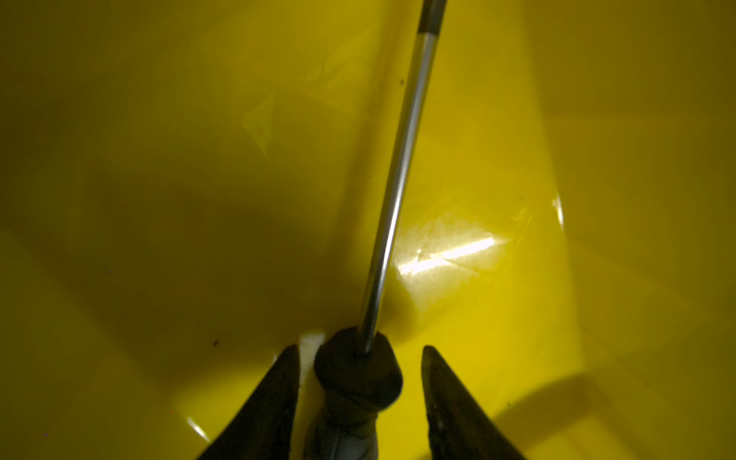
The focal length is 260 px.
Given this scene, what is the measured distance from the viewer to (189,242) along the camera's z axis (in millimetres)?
81

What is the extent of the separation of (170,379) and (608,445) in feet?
0.654

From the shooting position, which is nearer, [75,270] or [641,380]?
[75,270]

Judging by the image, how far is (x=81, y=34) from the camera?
6.2cm

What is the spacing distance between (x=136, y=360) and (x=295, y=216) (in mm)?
70

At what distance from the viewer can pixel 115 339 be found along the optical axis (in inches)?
3.22

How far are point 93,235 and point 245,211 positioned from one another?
43mm

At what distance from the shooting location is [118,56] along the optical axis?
6.5 centimetres

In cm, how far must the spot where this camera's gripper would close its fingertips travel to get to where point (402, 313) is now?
2.4

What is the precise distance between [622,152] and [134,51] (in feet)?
0.424

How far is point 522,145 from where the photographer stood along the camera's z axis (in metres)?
0.090

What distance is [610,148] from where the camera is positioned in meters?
0.071

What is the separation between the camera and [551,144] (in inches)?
3.47

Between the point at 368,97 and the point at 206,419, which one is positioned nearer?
the point at 368,97

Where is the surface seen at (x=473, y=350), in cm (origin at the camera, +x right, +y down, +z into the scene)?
(4.8, 5.4, 11.4)

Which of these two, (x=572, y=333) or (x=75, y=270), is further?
(x=572, y=333)

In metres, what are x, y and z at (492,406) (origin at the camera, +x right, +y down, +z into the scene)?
(0.063, 0.085, 0.126)

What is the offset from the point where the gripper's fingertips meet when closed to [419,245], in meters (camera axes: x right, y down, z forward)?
(0.021, -0.042, 0.001)

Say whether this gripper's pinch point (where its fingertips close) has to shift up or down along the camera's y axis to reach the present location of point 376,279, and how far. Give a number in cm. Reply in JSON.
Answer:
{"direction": "up", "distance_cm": 3.4}

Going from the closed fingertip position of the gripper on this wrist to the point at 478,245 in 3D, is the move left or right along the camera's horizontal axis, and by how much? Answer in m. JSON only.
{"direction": "right", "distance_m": 0.045}

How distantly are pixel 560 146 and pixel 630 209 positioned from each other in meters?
0.026

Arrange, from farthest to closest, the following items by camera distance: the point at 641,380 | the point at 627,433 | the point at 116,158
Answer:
the point at 627,433, the point at 641,380, the point at 116,158

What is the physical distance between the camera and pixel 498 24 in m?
0.078

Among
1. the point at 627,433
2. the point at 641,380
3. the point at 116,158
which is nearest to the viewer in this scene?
the point at 116,158

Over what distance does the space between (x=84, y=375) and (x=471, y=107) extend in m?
0.137

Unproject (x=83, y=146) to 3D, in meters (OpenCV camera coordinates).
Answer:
(-0.075, -0.018, 0.068)

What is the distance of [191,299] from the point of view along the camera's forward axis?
86mm
